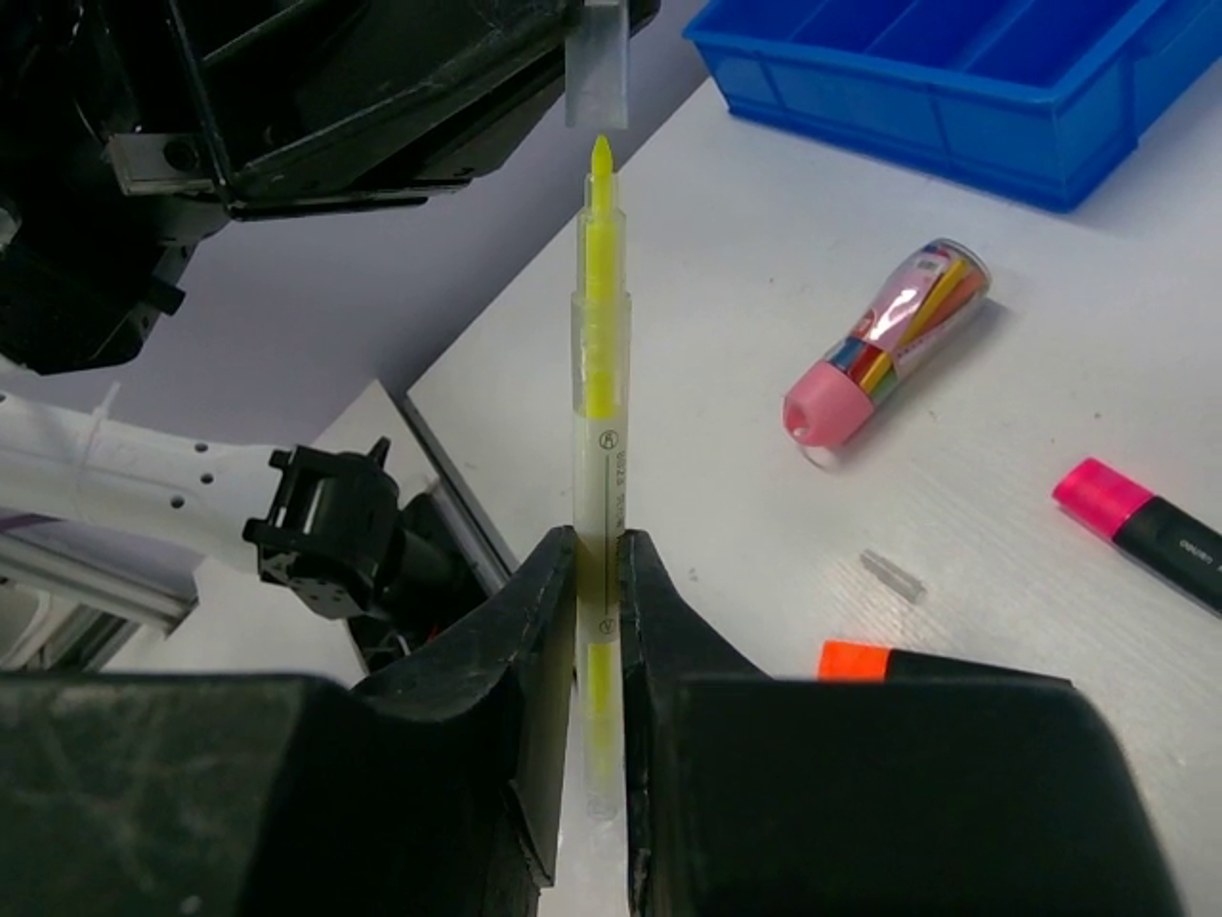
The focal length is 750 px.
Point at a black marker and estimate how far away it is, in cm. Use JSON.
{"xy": [1156, 533], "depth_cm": 30.6}
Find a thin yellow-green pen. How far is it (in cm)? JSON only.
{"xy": [600, 300], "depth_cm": 12.4}
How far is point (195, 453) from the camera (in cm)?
41.6
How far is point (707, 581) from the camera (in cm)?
43.1
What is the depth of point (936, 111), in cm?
44.1
